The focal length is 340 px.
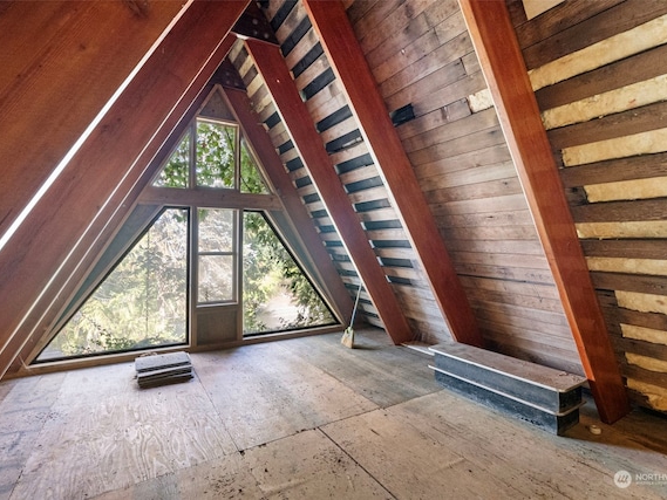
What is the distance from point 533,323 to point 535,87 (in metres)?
1.87

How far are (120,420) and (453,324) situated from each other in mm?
2819

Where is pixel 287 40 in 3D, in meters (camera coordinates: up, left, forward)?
(1.71, 0.38, 2.73)

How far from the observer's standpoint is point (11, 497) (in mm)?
1649

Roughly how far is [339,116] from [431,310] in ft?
7.47

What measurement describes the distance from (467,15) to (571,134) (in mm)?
829

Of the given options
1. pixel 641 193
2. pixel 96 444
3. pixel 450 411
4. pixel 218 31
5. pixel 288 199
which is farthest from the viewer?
pixel 288 199

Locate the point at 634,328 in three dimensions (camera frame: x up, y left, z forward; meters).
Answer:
(-0.51, -1.95, 2.22)

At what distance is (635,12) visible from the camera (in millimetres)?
1400

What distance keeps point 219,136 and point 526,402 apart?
406cm

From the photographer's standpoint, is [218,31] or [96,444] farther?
[96,444]

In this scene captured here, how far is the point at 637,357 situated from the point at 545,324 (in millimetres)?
556

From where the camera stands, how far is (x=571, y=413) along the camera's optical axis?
2260mm

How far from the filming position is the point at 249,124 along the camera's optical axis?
395 centimetres

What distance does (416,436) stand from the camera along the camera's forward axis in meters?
2.18

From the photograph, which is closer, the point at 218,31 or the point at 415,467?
the point at 218,31

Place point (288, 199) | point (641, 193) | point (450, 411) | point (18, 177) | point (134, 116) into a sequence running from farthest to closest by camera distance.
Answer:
point (288, 199) > point (450, 411) > point (641, 193) > point (134, 116) > point (18, 177)

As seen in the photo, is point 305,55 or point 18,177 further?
point 305,55

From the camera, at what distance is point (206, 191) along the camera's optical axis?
12.9ft

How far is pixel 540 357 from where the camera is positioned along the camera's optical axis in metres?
2.96

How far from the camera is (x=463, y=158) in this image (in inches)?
92.5

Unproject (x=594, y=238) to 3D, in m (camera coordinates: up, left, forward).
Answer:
(0.07, -1.58, 2.07)

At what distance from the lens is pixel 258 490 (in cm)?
170
